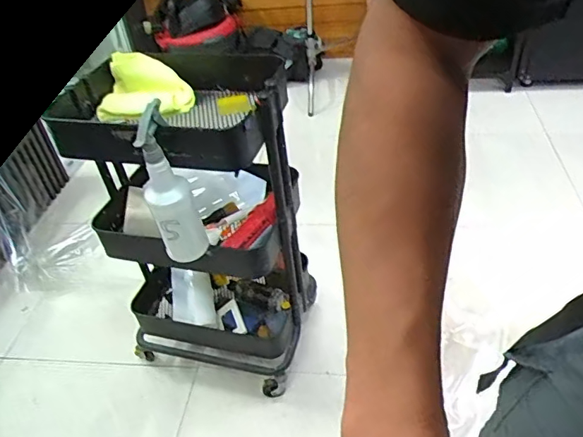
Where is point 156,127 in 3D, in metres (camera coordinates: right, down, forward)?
(-0.219, -0.148, 0.811)

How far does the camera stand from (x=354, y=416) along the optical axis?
0.276m

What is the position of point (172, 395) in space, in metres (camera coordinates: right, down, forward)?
(-0.322, 0.479, 1.353)

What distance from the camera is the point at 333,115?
242.6 cm

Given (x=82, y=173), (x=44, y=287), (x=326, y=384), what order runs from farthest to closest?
1. (x=82, y=173)
2. (x=44, y=287)
3. (x=326, y=384)

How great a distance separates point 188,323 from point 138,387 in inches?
10.77

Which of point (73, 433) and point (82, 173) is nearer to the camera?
point (73, 433)

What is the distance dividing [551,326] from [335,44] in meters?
2.283

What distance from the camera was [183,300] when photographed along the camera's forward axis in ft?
4.216

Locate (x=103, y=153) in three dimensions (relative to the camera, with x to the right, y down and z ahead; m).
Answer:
(-0.346, -0.120, 0.918)

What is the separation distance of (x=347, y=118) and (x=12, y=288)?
161.4cm

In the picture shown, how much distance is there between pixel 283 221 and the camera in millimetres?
1086

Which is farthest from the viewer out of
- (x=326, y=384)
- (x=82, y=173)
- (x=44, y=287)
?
(x=82, y=173)

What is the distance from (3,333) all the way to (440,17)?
5.376ft

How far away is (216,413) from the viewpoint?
1219 mm

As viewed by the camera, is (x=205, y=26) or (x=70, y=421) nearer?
(x=70, y=421)

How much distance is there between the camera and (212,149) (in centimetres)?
84.8

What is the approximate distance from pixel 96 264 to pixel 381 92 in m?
1.552

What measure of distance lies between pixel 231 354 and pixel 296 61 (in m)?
1.585

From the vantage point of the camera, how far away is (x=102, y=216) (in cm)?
114.0

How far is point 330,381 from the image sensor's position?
1.268 m

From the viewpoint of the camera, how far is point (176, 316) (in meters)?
1.263

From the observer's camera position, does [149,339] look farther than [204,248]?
Yes
